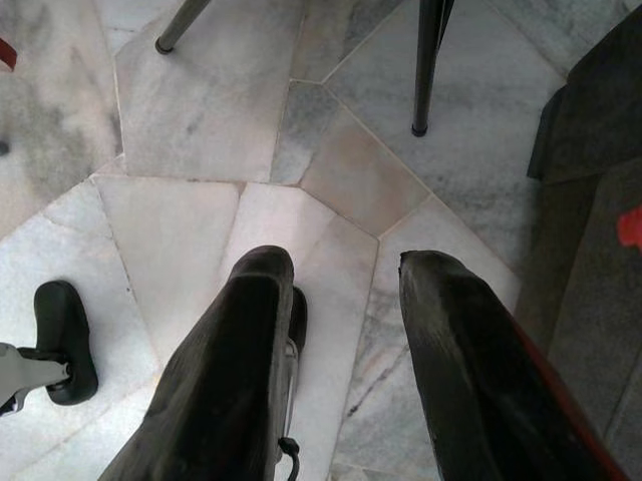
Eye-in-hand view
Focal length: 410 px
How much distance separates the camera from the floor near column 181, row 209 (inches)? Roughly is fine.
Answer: 25
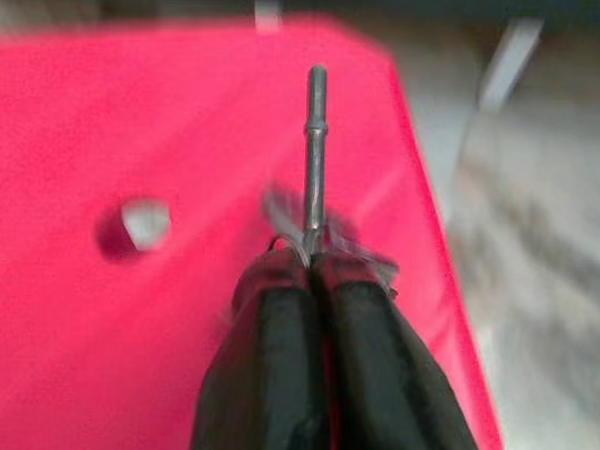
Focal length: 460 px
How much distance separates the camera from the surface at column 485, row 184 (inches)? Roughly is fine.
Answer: 29
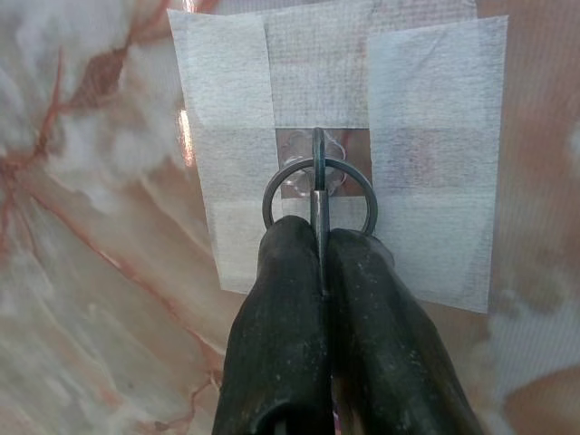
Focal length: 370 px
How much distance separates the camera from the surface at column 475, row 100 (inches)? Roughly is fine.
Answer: 4
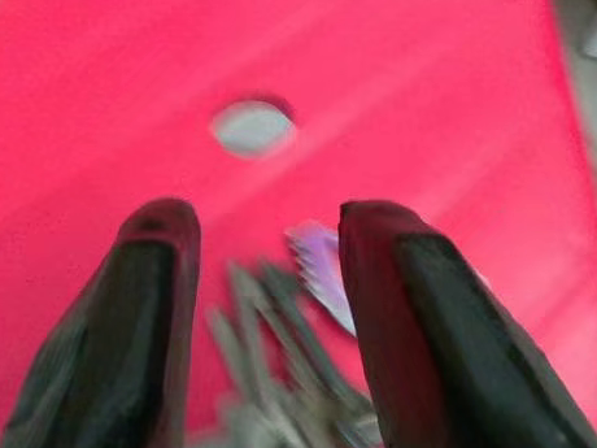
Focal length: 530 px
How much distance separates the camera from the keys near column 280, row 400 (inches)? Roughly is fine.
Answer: 6
